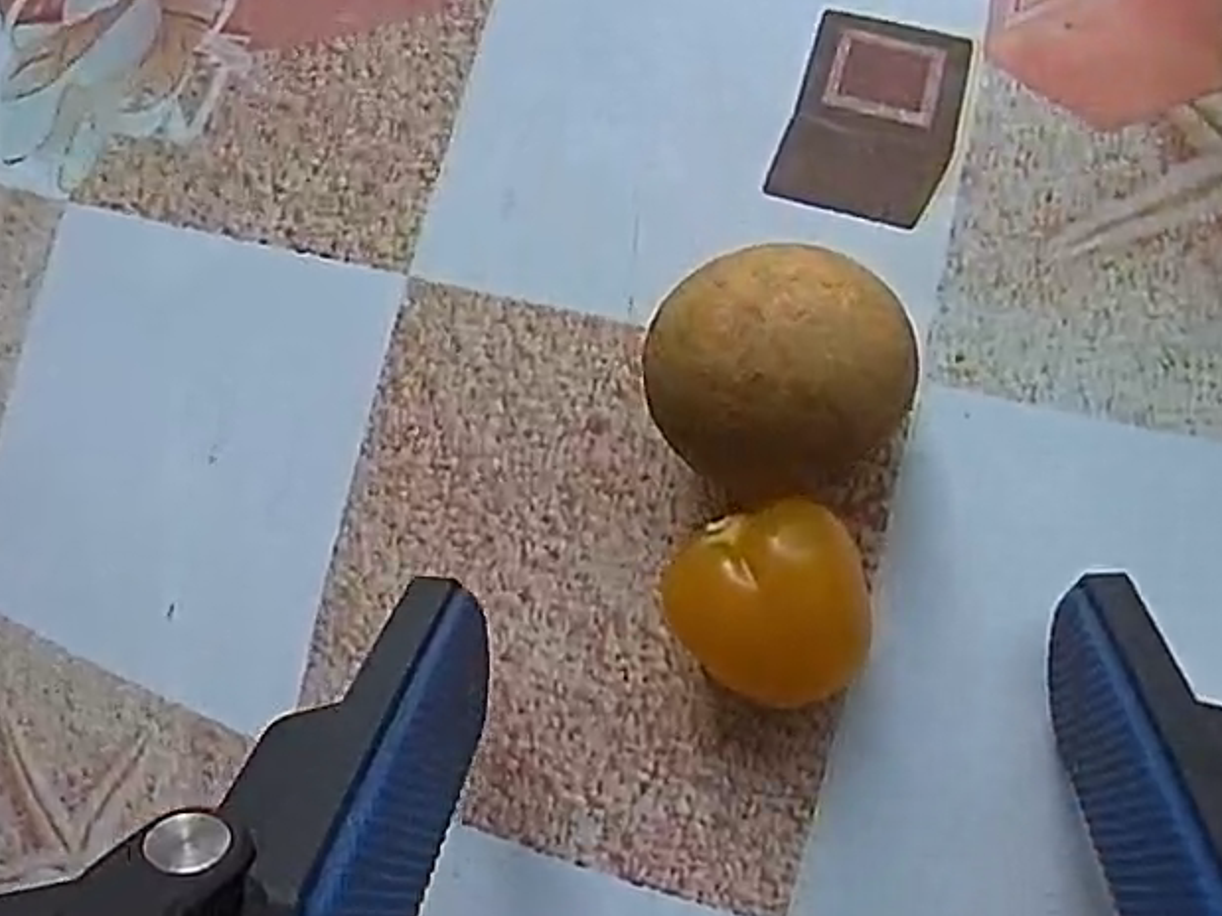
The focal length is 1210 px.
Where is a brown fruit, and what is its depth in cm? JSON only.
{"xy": [776, 362], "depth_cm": 11.5}
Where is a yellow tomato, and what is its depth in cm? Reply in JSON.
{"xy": [766, 593], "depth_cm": 11.4}
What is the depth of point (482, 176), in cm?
15.3
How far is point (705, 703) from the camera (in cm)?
13.1
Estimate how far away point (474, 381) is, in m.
0.146
